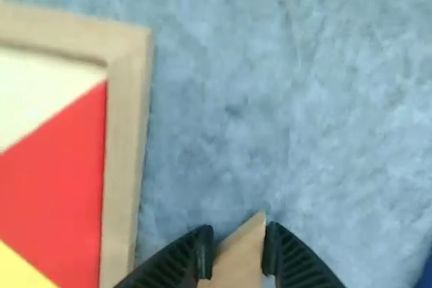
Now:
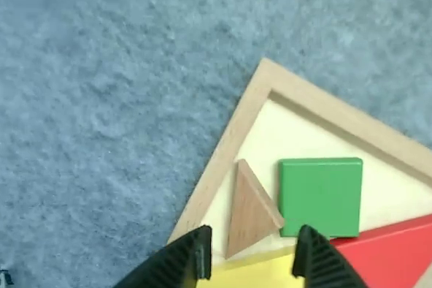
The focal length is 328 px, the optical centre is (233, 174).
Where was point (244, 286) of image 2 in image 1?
out of view
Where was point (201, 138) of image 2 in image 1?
out of view
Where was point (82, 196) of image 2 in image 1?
out of view
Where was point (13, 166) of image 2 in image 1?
out of view
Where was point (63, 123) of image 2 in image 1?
out of view
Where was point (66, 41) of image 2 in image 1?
out of view
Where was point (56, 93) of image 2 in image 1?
out of view
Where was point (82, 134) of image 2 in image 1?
out of view
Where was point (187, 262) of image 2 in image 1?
on the gripper
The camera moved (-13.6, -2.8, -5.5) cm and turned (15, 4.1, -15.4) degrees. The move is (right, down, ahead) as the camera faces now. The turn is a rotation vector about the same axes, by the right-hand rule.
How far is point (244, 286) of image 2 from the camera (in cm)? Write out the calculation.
Same point in image 1: out of view, so can't triangulate
Depth by eye: about 15.6 cm
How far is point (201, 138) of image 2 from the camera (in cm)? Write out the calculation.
Same point in image 1: out of view, so can't triangulate
Depth by eye: about 15.1 cm
